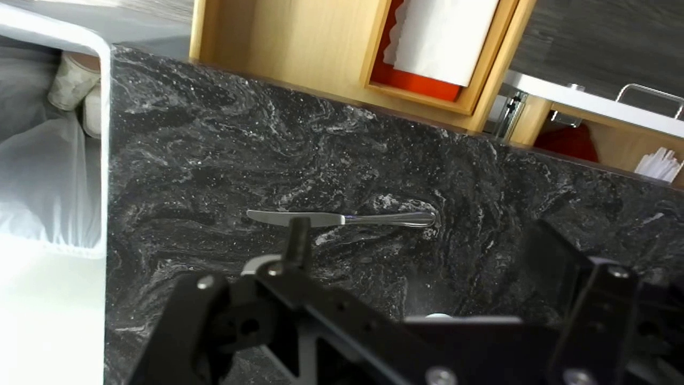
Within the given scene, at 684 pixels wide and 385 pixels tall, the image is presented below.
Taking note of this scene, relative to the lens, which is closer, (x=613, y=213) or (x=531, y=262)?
(x=531, y=262)

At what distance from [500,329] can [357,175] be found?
36.7 centimetres

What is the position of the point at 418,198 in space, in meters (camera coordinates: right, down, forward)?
(0.090, 0.005, 0.474)

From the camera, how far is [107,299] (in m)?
0.513

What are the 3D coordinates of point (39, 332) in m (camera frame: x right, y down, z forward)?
(-0.506, 0.231, 0.652)

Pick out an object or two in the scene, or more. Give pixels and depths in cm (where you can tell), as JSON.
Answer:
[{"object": "knife", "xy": [393, 219], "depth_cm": 47.8}, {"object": "lined bin", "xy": [96, 189]}]

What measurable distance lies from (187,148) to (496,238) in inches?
15.39

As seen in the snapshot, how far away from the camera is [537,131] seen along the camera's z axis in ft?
1.719

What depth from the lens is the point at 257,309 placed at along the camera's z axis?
0.366 ft

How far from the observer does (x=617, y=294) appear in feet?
0.338

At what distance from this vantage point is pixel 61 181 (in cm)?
80.8

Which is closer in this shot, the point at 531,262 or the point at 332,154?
the point at 531,262

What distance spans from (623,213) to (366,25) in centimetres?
40.9

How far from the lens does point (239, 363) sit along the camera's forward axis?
0.574m

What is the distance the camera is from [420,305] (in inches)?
21.47

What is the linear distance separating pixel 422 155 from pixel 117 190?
353 millimetres

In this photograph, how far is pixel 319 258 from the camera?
503mm

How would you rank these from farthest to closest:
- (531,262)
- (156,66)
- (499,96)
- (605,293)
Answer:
(499,96), (156,66), (531,262), (605,293)
